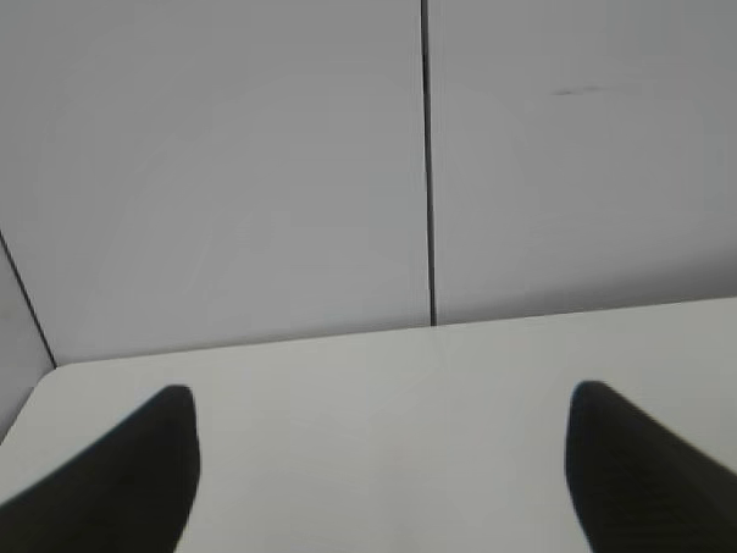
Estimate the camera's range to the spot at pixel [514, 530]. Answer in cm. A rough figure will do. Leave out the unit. 38
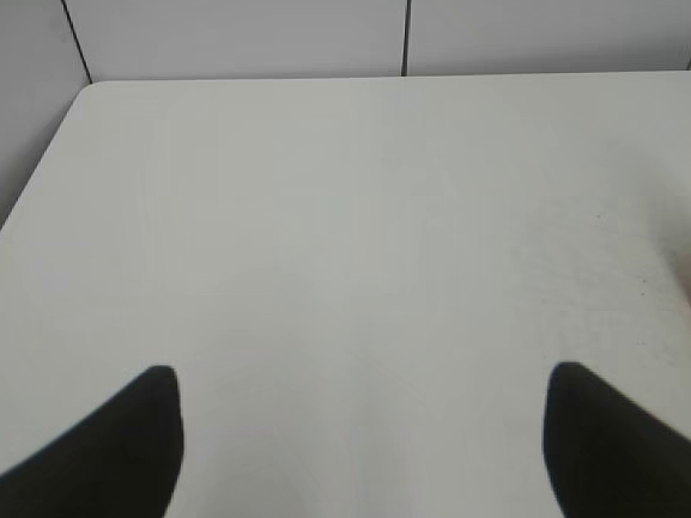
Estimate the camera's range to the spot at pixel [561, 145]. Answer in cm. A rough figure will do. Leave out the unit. 57
